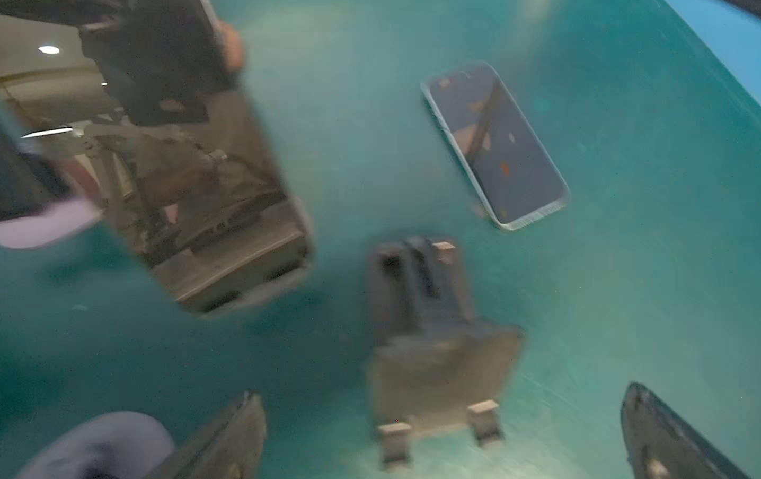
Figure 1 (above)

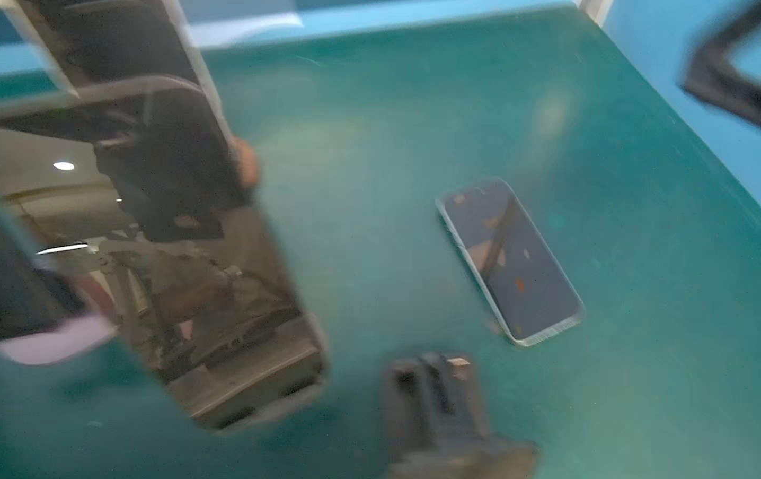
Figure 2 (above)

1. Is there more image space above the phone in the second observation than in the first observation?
Yes.
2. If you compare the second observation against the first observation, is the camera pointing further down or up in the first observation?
Down.
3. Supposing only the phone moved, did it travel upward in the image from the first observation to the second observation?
No.
